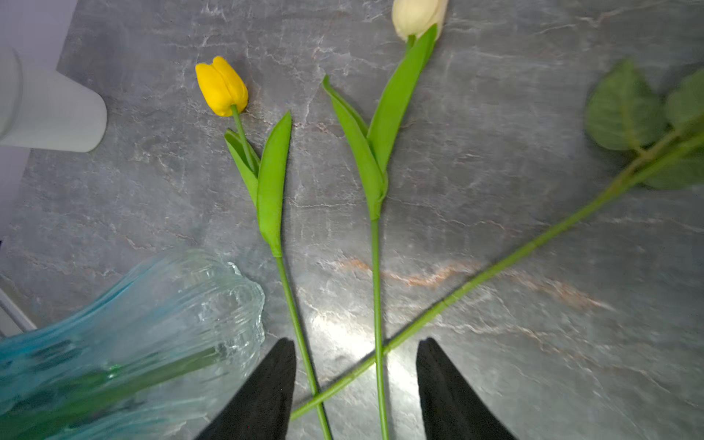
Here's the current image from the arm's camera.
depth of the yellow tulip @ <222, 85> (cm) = 20.0
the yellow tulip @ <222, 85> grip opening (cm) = 3.2
